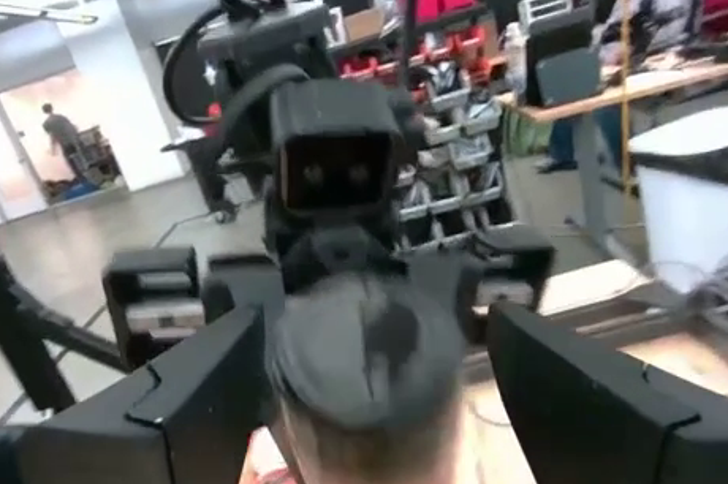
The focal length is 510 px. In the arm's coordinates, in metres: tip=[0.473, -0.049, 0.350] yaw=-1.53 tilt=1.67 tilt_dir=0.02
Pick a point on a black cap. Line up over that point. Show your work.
Black cap: at (361, 348)
Spot straight below the gripper: (387, 365)
Gap right in the picture ≈ -0.005 m
Gap up in the picture ≈ 0.004 m
Picture right, in the arm's axes = (cos(yaw), sin(yaw)) = (cos(-1.53), sin(-1.53)) = (0.041, -0.999)
Picture up, in the arm's axes = (-sin(yaw), cos(yaw)) = (0.999, 0.041)
Move = gap right · picture right + gap up · picture up = -0.005 · (0.041, -0.999) + 0.004 · (0.999, 0.041) = (0.004, 0.005) m
New position = tip + move = (0.473, -0.049) + (0.004, 0.005) = (0.477, -0.044) m
Length of the move = √(0.004² + 0.005²) = 0.006 m
Lined up before moving (within 0.02 m)? 0.006 < 0.02, so yes
